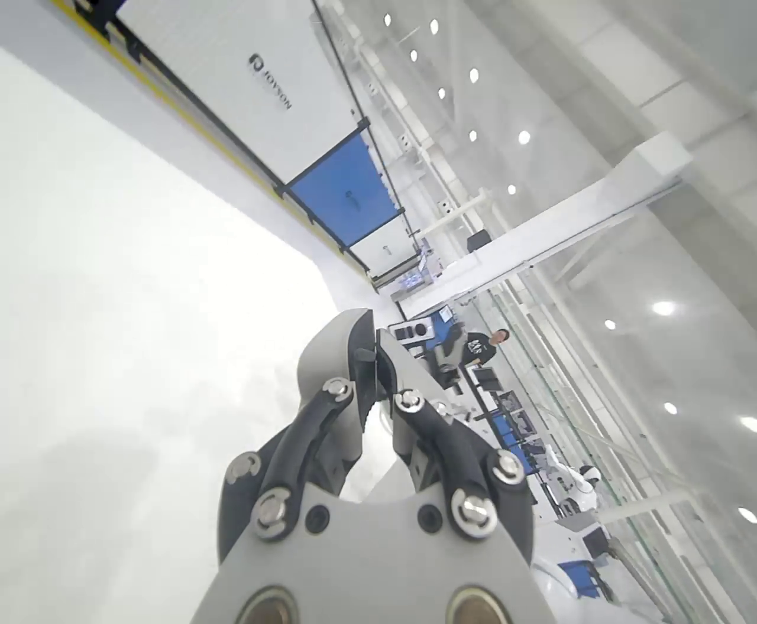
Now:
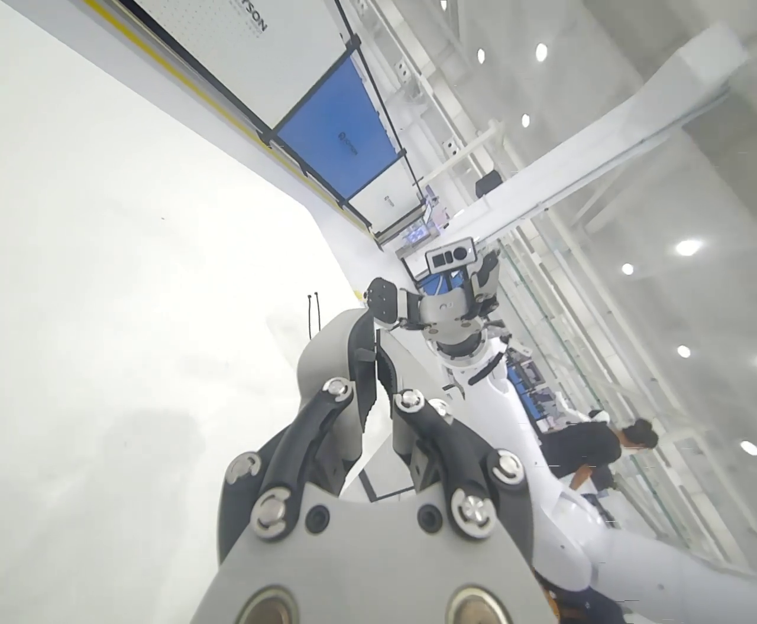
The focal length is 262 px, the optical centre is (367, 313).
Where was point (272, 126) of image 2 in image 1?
[286, 182]
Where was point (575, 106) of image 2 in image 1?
[554, 181]
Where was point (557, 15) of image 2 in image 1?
[535, 111]
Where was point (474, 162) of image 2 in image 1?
[466, 221]
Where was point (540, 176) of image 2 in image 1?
[525, 238]
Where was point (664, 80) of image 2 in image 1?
[626, 169]
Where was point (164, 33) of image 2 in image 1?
[204, 106]
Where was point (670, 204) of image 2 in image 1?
[643, 270]
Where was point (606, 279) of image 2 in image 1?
[590, 334]
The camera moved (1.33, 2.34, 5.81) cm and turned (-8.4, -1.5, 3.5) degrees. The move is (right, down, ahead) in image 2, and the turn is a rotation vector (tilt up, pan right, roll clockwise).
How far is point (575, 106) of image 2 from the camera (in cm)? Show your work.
Same point in image 1: (554, 181)
Lens distortion: small
Without the rotation = (554, 181) rotated by (8.4, 1.5, -3.5) degrees = (573, 112)
Parallax in y = 112 - 106 = 6 px, too small to triangulate
Depth: about 281.2 cm
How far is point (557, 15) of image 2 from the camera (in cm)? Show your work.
Same point in image 1: (535, 111)
Lens distortion: small
Without the rotation = (535, 111) rotated by (8.4, 1.5, -3.5) degrees = (554, 24)
Parallax in y = 24 - 15 = 9 px, too small to triangulate
Depth: about 255.5 cm
